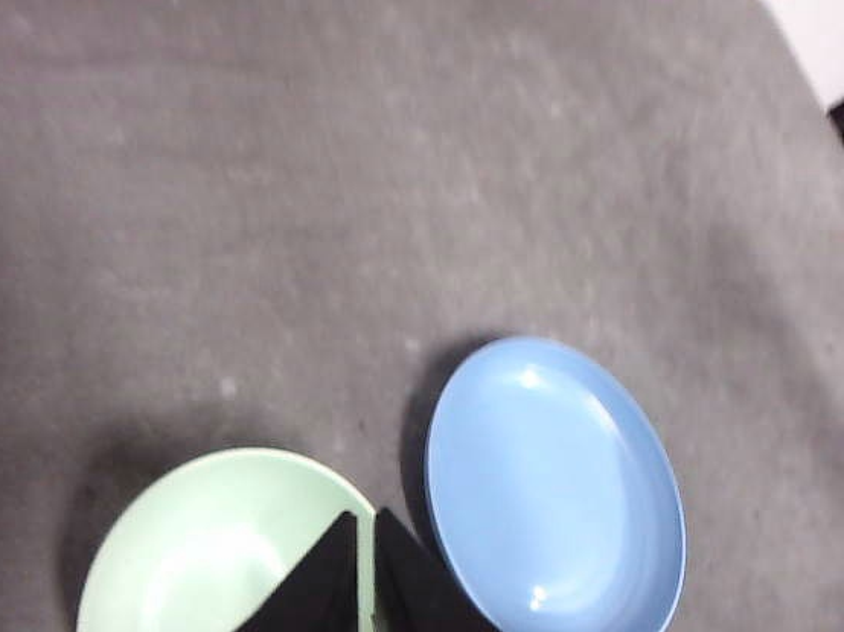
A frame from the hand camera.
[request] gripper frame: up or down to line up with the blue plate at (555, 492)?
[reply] Down
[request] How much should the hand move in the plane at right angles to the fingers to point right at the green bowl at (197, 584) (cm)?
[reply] 8.0 centimetres to the left and 13.7 centimetres down
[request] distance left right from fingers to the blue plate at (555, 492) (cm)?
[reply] 11.7 centimetres to the right
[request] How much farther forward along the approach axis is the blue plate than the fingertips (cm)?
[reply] About 27.6 centimetres
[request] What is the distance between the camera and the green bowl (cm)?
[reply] About 32.2 centimetres
